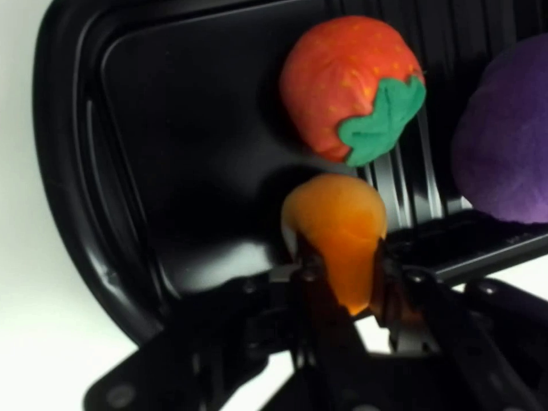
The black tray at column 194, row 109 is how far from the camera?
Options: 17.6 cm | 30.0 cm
17.6 cm
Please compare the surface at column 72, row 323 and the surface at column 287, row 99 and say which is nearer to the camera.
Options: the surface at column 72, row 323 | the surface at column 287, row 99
the surface at column 287, row 99
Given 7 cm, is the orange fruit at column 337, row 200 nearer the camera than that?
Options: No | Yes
No
